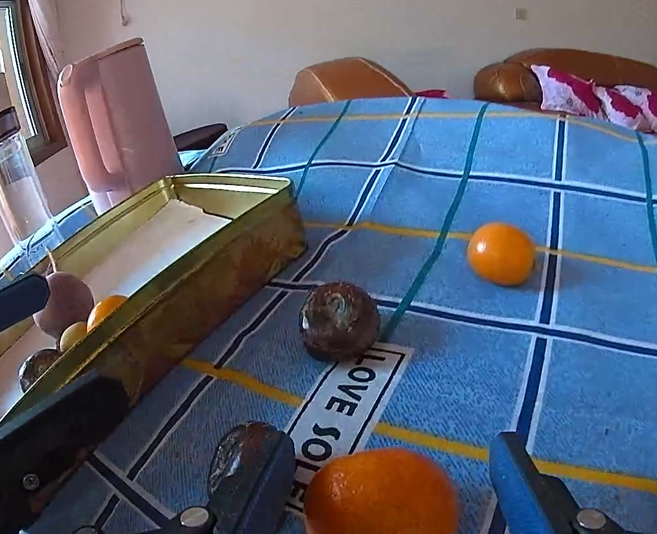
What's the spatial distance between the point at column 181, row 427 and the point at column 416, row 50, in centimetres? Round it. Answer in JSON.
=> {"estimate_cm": 262}
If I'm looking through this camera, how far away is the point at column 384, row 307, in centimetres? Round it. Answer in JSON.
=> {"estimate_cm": 22}
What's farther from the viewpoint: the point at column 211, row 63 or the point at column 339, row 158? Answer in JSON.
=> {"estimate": "point at column 211, row 63"}
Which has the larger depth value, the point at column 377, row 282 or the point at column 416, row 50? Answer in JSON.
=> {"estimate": "point at column 416, row 50"}
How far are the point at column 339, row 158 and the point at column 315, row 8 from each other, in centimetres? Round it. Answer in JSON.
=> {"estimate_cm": 225}
